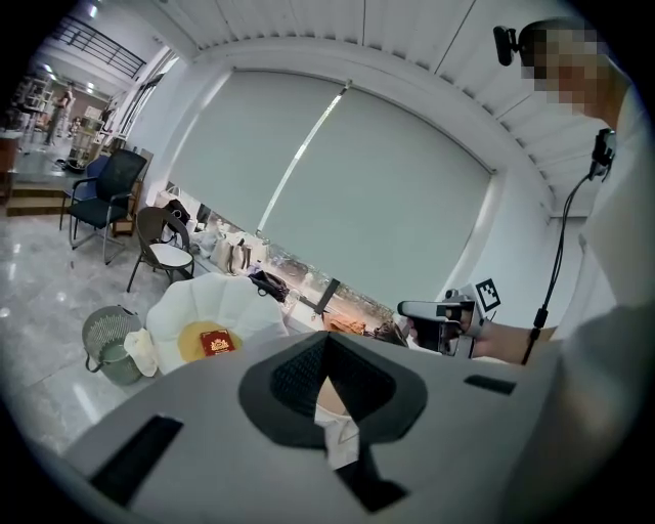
[request] camera to the surface at (330,237) distance pls
Give it in centimeters.
[reply] 129
[request] Estimate depth: the surface at (217,166). Give it in centimeters.
[reply] 128
[request] Tell me how far into the scene the surface at (254,188) sits, measured from the camera. Give it in centimeters.
[reply] 128
[request] In three-dimensional space, how far apart are the surface at (330,237) and the surface at (410,205)? Give it in centimeters.
[reply] 76
[request] depth from camera for the surface at (410,205)
Give it in centimeters.
[reply] 120
[request] The surface at (268,280) vs the surface at (215,331), which is nearer the lens?
[reply] surface at (215,331)
